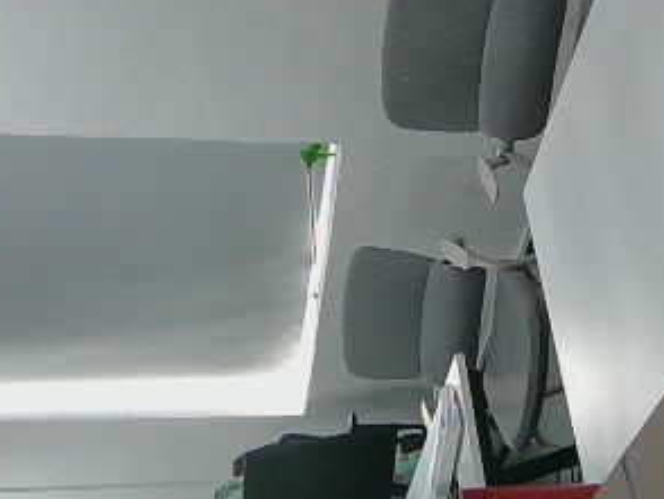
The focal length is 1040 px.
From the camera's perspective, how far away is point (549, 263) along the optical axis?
1679mm

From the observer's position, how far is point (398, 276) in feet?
10.440

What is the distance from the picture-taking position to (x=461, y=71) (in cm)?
253.3

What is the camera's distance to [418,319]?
320.9 centimetres

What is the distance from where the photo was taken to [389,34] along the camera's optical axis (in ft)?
8.218

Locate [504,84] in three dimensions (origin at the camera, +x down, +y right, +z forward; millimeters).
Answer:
(-397, 414, 2468)

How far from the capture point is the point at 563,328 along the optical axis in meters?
1.614

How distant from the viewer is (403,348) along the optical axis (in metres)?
3.221

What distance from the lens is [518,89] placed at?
246.1 cm

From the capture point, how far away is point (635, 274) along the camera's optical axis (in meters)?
1.330
